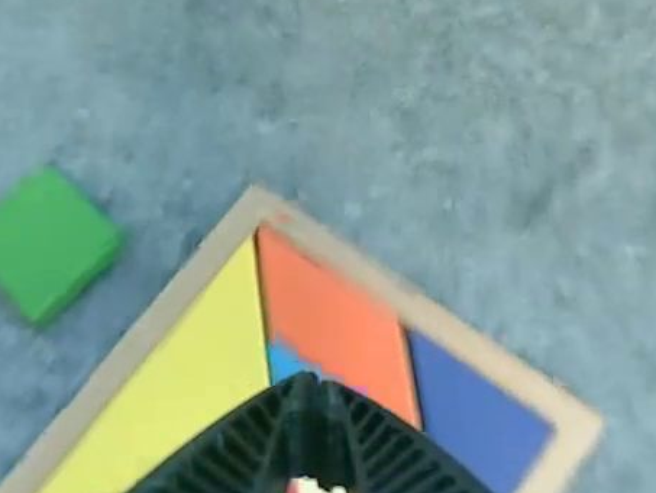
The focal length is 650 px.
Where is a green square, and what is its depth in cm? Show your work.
Position in the image: (44, 241)
Opposite edges: (0, 201), (85, 286)
Apparent size = sqrt((85 - 0)**2 + (286 - 201)**2) = 120 px
Actual size ~ 3.7 cm
Distance from the camera = focal length * actual size / apparent size = 650 * 3.7 / 120 = 20.0 cm
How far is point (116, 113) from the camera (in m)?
0.214
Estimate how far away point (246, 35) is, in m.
0.221
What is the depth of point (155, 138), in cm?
21.1
